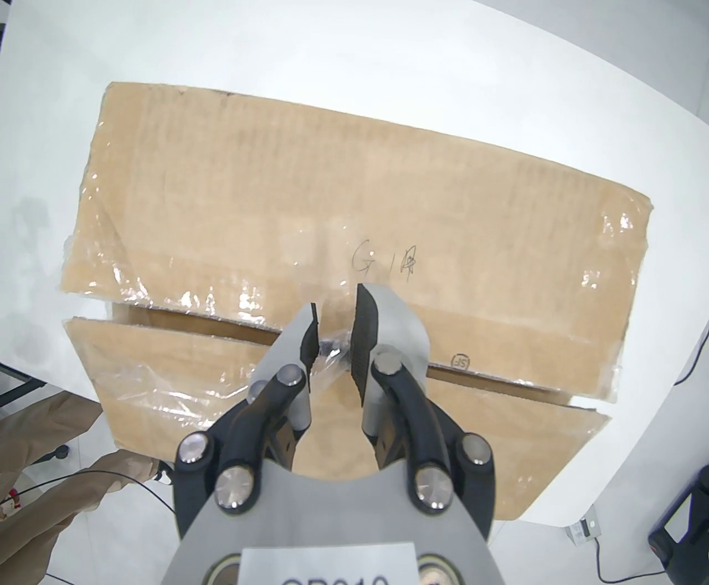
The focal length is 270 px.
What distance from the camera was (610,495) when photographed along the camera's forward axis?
108.3 cm

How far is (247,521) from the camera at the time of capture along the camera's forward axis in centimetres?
5.4

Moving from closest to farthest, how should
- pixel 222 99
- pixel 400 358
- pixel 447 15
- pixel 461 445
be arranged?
1. pixel 461 445
2. pixel 400 358
3. pixel 222 99
4. pixel 447 15

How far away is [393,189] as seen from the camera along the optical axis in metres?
0.14

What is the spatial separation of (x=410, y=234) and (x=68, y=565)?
2148mm

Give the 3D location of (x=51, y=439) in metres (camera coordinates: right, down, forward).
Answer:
(-0.657, 0.317, 0.559)

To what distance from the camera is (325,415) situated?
6.53 inches

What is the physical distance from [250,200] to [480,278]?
0.426 ft

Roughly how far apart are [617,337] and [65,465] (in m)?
1.59

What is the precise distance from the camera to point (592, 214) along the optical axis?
0.14m

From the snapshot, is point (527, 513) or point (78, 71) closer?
point (78, 71)

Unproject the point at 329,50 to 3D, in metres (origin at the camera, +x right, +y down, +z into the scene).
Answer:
(-0.015, -0.261, 0.266)

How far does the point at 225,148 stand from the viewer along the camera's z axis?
138mm

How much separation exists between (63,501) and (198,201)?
0.94 meters

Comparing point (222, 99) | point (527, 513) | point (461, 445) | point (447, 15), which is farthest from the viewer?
point (527, 513)

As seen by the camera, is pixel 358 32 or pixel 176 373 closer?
pixel 176 373

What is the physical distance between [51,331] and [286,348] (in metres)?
0.46

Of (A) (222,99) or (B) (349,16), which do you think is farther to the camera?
(B) (349,16)

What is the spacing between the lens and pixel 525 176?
0.14 meters

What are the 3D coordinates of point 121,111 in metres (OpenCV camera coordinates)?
(-0.122, -0.102, 0.136)

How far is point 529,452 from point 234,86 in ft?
1.36

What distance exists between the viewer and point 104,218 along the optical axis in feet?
0.46

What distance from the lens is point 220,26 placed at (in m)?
0.26
